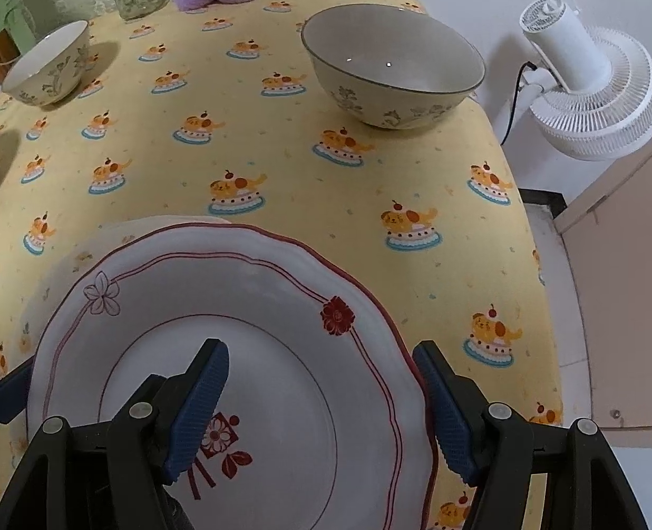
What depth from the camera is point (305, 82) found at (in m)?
0.256

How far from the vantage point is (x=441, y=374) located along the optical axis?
0.089 metres

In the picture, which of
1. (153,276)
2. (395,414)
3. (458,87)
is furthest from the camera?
(458,87)

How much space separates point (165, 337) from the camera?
12.7 cm

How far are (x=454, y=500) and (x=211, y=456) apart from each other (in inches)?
5.57

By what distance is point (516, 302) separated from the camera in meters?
0.191

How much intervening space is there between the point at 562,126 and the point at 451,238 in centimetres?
41.9

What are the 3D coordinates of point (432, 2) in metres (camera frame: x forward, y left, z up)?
(0.417, -0.194, 0.469)

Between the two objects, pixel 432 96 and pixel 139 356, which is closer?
pixel 139 356

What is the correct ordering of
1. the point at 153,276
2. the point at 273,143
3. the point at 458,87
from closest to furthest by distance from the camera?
1. the point at 153,276
2. the point at 458,87
3. the point at 273,143

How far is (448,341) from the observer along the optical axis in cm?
18.1

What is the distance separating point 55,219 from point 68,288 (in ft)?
0.459

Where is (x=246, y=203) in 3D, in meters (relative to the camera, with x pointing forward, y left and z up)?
(0.208, 0.053, 0.041)

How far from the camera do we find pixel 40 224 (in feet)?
0.648

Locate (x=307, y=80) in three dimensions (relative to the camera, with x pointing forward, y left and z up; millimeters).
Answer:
(257, 16, 165)

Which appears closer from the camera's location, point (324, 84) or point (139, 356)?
point (139, 356)

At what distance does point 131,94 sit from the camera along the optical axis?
0.252m

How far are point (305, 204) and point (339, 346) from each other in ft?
0.413

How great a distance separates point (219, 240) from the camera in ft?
0.393

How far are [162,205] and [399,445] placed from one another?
206mm

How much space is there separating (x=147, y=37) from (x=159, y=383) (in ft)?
1.414

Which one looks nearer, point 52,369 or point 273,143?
point 52,369

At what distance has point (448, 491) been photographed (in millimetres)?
146
